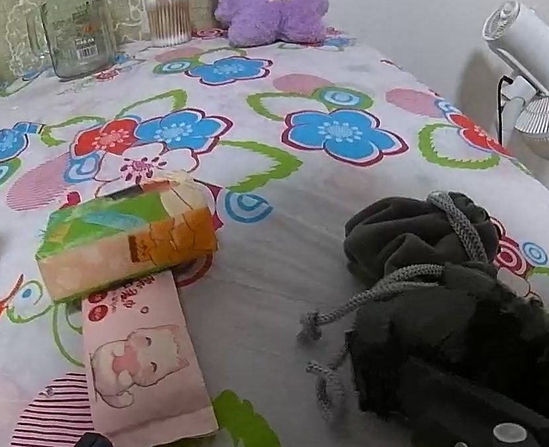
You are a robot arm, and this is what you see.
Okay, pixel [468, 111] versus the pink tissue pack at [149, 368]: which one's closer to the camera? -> The pink tissue pack at [149, 368]
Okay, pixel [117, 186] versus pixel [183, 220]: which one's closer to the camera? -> Pixel [183, 220]
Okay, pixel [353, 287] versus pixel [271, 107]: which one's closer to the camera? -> Pixel [353, 287]
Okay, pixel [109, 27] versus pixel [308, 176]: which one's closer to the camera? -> Pixel [308, 176]
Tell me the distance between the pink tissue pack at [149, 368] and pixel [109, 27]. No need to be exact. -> 18 inches
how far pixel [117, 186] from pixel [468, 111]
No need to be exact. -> 30 inches
